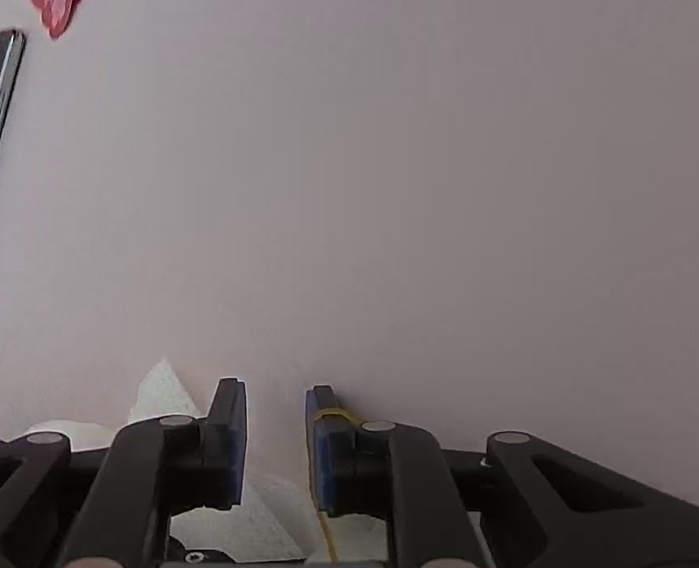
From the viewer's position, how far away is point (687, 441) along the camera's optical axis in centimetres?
11.3

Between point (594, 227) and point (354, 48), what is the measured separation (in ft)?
0.293

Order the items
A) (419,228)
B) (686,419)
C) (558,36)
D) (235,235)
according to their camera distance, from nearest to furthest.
1. (686,419)
2. (558,36)
3. (419,228)
4. (235,235)

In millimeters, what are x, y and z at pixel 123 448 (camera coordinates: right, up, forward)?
(-33, -25, 85)

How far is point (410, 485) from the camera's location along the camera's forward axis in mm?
80

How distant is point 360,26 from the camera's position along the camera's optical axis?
17.2 cm

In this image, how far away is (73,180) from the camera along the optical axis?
0.268 meters

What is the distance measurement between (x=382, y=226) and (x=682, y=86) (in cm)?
8.6

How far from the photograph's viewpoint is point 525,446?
0.301 ft

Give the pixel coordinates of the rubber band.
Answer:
[328, 412]

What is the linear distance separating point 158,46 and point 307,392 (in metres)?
0.163

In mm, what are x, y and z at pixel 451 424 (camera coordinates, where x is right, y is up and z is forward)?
(26, -35, 147)

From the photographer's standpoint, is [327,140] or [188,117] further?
[188,117]

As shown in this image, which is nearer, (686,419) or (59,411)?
(686,419)

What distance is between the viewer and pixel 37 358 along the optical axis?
11.06 inches

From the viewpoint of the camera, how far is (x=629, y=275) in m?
0.124

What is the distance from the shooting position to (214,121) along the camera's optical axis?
0.208 meters
